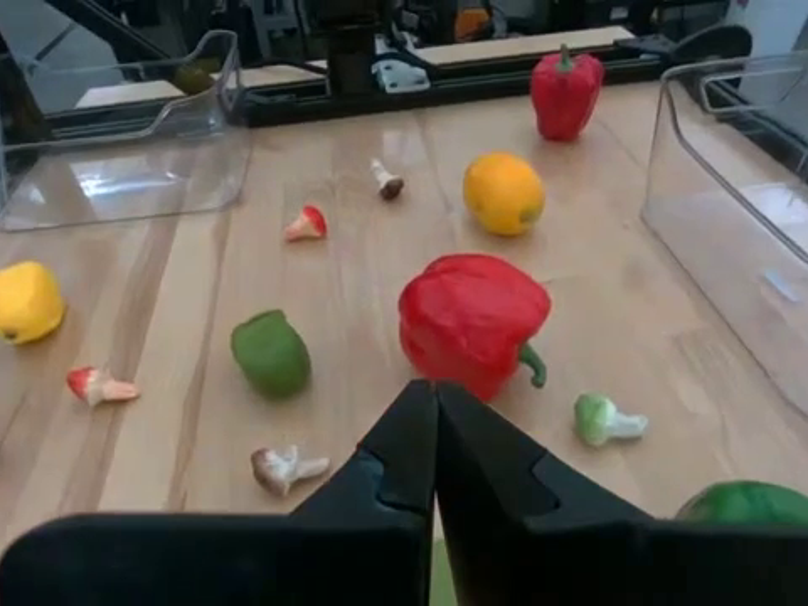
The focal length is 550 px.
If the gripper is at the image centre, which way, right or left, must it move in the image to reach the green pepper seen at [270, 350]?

left

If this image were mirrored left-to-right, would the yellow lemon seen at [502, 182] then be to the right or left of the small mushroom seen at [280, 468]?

left

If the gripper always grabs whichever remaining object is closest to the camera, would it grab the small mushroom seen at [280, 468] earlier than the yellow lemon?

yes

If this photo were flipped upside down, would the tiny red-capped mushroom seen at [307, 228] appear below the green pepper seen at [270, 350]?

yes

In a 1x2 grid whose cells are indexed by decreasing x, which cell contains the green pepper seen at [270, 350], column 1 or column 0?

column 1

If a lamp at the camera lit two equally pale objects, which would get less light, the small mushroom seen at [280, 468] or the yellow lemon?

the yellow lemon

